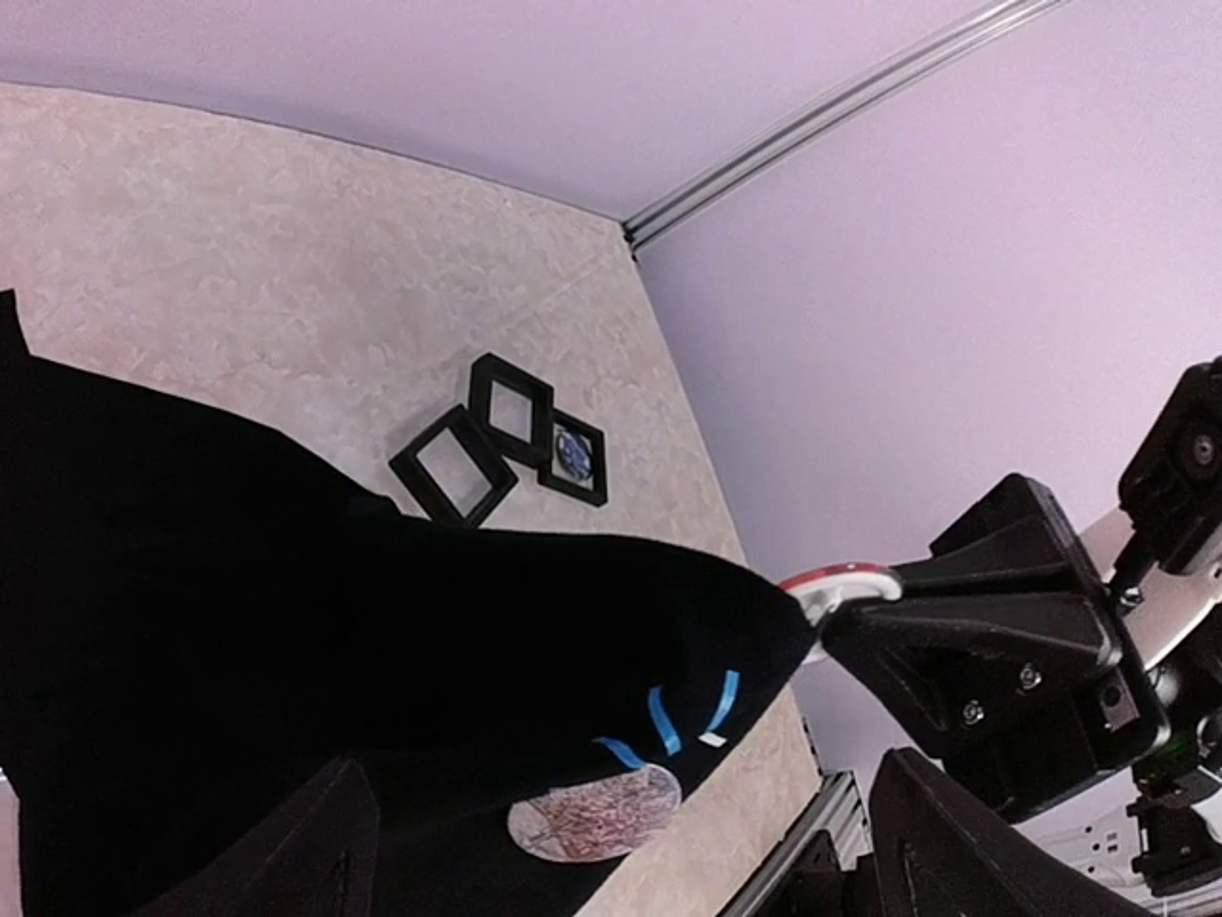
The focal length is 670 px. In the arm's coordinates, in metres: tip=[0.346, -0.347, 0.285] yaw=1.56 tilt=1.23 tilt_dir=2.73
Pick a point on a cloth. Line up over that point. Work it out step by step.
Cloth: pixel (226, 619)
Spot straight below the gripper: (190, 789)
Error right in the image ≈ 0.001 m
Error up in the image ≈ 0.085 m
Image right, in the arm's axes = (cos(yaw), sin(yaw)) = (cos(1.56), sin(1.56)) = (0.011, 1.000)
Image up, in the arm's axes = (-sin(yaw), cos(yaw)) = (-1.000, 0.011)
Move = error right × image right + error up × image up = 0.001 × (0.011, 1.000) + 0.085 × (-1.000, 0.011) = (-0.085, 0.002) m
Goal = tip + move = (0.346, -0.347) + (-0.085, 0.002) = (0.261, -0.345) m
Distance to move = √((-0.085)² + 0.002²) = 0.085 m
Lined up before moving (within 0.02 m)? 0.085 ≥ 0.02, so no
